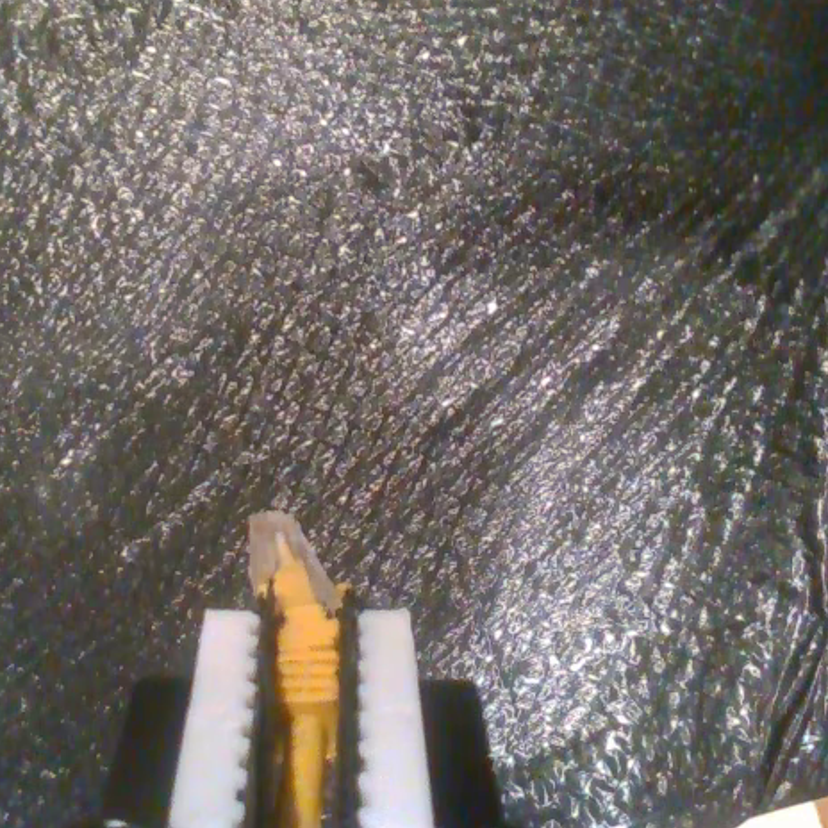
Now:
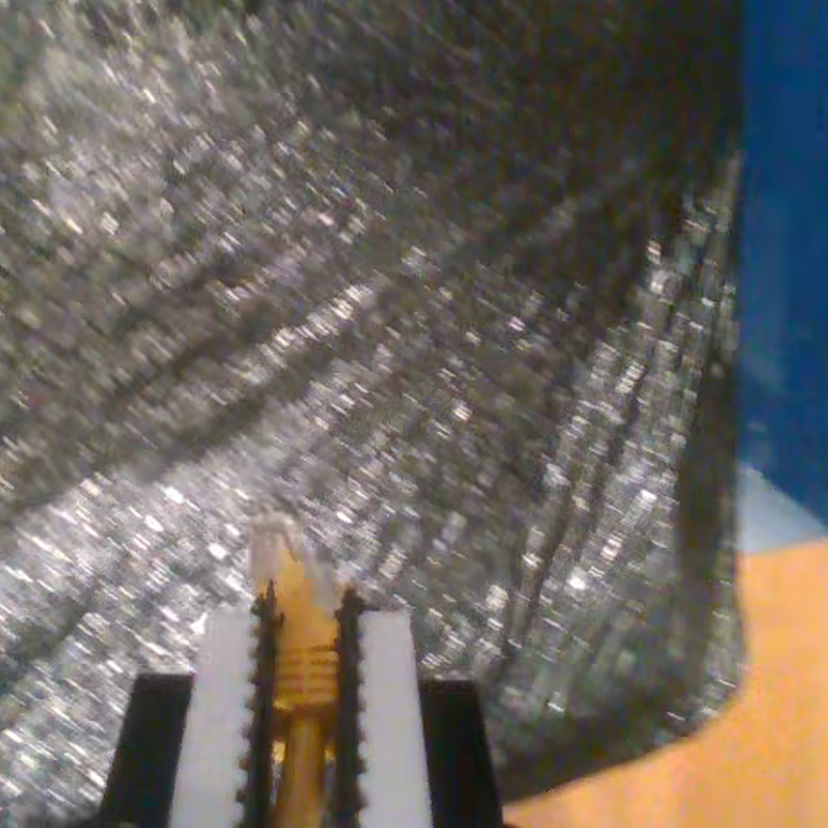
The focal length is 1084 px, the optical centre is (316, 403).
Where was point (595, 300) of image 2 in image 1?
[819, 292]
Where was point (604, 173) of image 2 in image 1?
[797, 187]
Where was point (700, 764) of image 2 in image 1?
out of view
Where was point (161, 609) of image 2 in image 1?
[496, 604]
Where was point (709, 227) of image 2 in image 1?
out of view
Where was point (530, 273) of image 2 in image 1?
[752, 281]
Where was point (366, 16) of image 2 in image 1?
[562, 121]
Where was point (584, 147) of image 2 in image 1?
[772, 170]
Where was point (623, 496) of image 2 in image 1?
out of view
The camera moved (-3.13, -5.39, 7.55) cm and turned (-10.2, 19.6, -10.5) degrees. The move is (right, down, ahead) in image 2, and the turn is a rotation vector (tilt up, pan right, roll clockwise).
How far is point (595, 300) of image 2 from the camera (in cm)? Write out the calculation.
Match in image 1: (819, 292)
Lens distortion: small
With the camera's turn undone = (819, 292) rotated by (10.2, -19.6, 10.5) degrees = (452, 167)
Parallax in x = 452 - 595 = -143 px
Pixels from centre = 452 - 316 = 136 px
Depth = (focal length · move right - pixels from centre · move ahead) / parallax = (1084 · (-3.13) - 136 · 7.55) / (-143) = (-3392.92 - 1026.8) / (-143) = -4419.72 / (-143) = 30.9 cm
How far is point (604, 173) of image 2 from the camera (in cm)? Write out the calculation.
Match in image 1: (797, 187)
Lens distortion: small
With the camera's turn undone = (797, 187) rotated by (10.2, -19.6, 10.5) degrees = (457, 62)
Parallax in x = 457 - 604 = -147 px
Pixels from centre = 457 - 316 = 141 px
Depth = (focal length · move right - pixels from centre · move ahead) / parallax = (1084 · (-3.13) - 141 · 7.55) / (-147) = (-3392.92 - 1064.55) / (-147) = -4457.47 / (-147) = 30.3 cm
